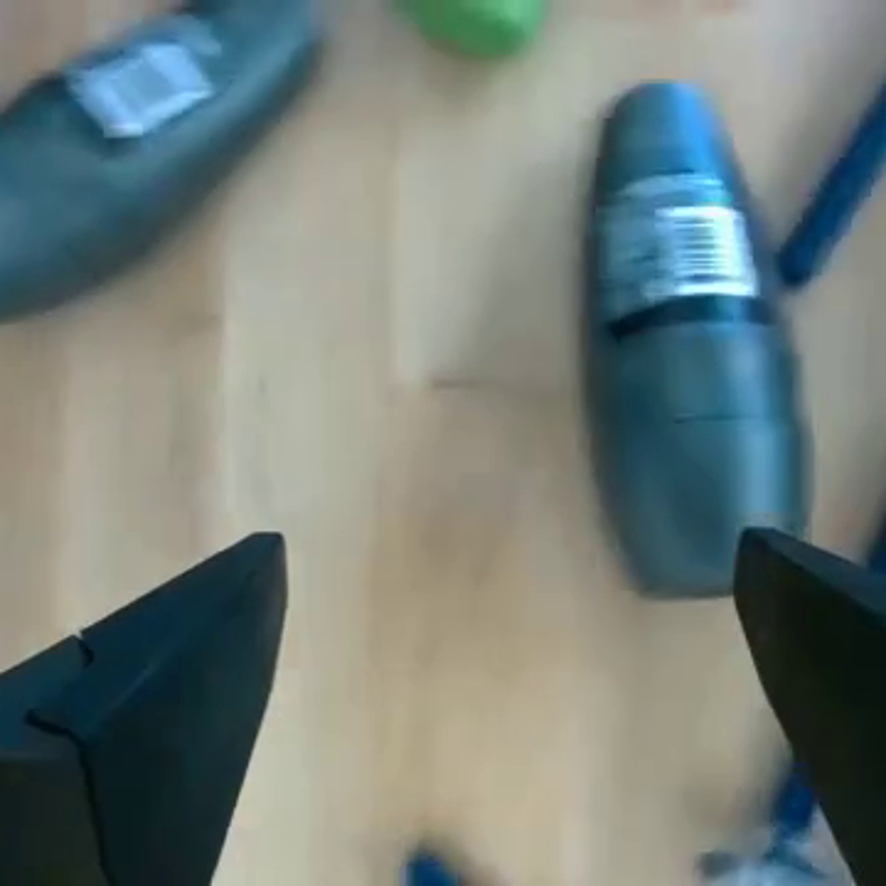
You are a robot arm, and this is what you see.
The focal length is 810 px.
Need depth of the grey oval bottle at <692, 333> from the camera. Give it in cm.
15 cm.
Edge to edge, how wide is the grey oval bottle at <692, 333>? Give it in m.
0.04 m.
